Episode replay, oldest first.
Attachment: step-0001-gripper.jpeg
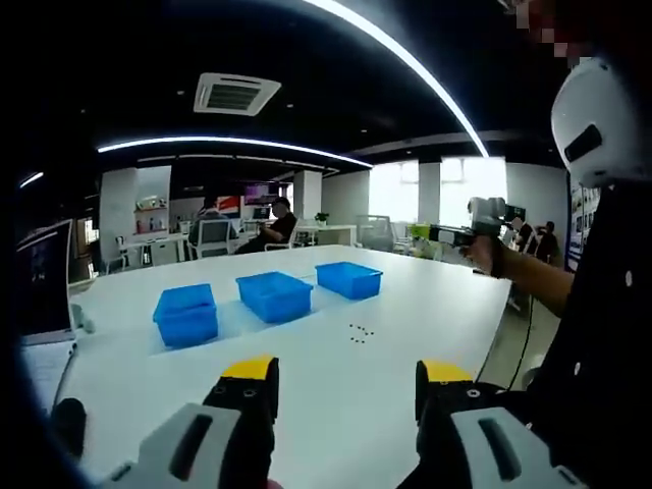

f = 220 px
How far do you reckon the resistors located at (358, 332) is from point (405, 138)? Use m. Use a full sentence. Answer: As the crow flies, the resistors located at (358, 332) to point (405, 138) is 4.33 m.
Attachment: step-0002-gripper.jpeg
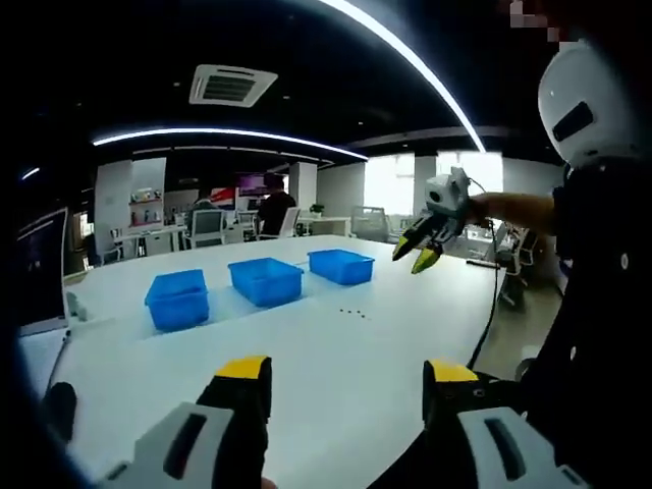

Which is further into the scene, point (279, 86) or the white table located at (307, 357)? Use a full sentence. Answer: Between point (279, 86) and the white table located at (307, 357), the object deeper in the scene is point (279, 86).
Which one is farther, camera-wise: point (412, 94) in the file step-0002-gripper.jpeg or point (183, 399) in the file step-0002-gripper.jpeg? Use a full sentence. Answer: Comparing point (183, 399) in the file step-0002-gripper.jpeg and point (412, 94) in the file step-0002-gripper.jpeg, the more distant object is point (412, 94) in the file step-0002-gripper.jpeg.
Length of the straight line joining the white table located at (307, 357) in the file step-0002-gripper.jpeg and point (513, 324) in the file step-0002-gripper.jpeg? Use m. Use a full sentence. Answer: The white table located at (307, 357) in the file step-0002-gripper.jpeg and point (513, 324) in the file step-0002-gripper.jpeg sit about 2.22 m from each other.
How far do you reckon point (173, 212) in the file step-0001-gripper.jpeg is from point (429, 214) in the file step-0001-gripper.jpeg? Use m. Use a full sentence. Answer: The Euclidean distance from point (173, 212) in the file step-0001-gripper.jpeg to point (429, 214) in the file step-0001-gripper.jpeg measures 5.90 m.
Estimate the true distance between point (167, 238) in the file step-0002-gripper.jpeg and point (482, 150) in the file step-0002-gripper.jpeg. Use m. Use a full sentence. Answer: A string stretched from point (167, 238) in the file step-0002-gripper.jpeg to point (482, 150) in the file step-0002-gripper.jpeg would measure 5.39 m.
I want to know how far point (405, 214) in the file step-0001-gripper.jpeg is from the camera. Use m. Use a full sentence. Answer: Point (405, 214) in the file step-0001-gripper.jpeg sits 4.79 m from the camera.
